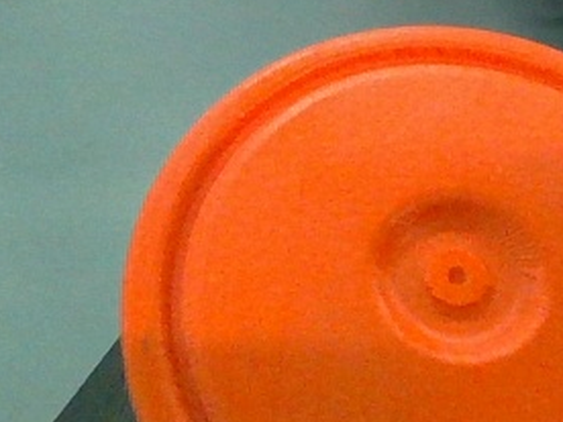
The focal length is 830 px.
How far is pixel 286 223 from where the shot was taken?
0.065 metres

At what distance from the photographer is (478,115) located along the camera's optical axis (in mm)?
64

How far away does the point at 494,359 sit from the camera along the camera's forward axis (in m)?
0.064

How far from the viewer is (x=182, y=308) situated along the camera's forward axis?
2.60 inches

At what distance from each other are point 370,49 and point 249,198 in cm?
1.6

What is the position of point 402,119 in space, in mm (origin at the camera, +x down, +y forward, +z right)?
(-7, 64, 10)

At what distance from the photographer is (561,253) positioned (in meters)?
0.064

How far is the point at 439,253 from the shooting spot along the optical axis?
0.210ft

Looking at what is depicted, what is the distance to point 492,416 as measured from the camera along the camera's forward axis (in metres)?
0.065

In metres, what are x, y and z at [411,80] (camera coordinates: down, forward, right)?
(-0.011, 0.064, 0.010)

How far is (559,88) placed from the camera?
64mm

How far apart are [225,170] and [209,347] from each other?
0.046 ft

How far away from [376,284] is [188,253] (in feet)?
0.049

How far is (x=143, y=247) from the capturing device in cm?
6.7

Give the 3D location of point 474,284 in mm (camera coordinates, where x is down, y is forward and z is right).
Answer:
(6, 64, 15)
